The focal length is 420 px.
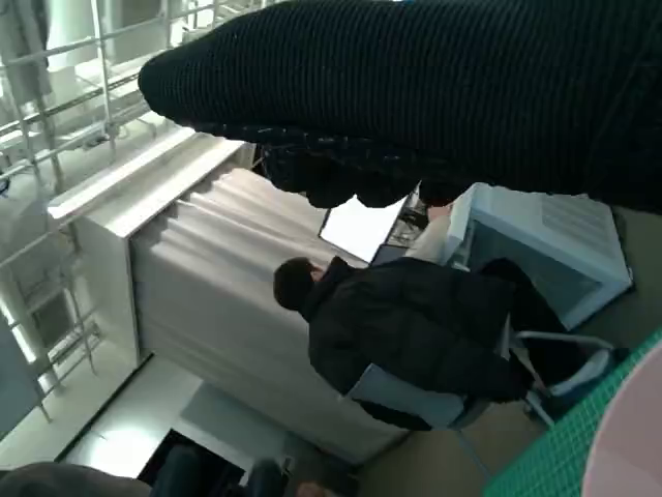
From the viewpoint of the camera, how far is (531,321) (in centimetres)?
127.6

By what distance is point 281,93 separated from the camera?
7.1 cm

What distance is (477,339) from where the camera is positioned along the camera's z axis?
1093 millimetres

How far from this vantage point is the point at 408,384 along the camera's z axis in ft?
3.538

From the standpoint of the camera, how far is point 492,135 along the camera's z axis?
64 mm

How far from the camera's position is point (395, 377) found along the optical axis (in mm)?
1067

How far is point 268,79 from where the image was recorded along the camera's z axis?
7.1 cm

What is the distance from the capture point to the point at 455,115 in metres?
0.064

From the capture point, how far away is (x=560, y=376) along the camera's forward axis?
1.246 m
